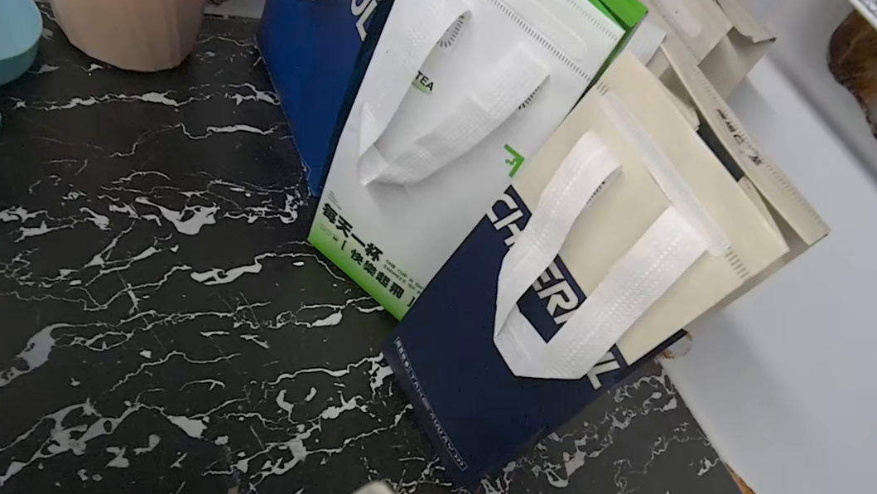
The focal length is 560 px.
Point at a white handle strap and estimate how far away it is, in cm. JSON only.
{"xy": [520, 72], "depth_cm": 30.9}
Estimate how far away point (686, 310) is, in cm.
26.9
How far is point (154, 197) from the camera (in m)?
0.430
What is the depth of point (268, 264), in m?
0.444
